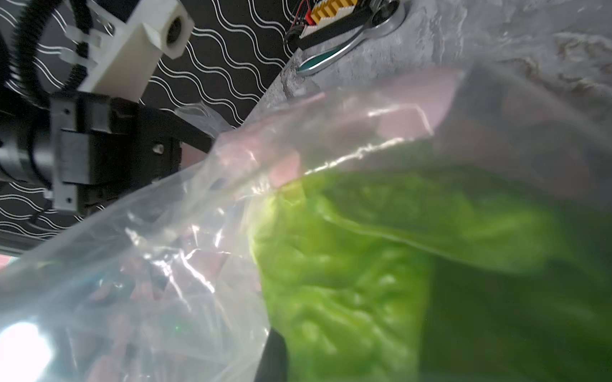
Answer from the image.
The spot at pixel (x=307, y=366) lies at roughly 0.07 m from the camera.
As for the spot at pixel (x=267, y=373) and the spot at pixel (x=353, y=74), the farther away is the spot at pixel (x=353, y=74).
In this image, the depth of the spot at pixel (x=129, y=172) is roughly 0.16 m.
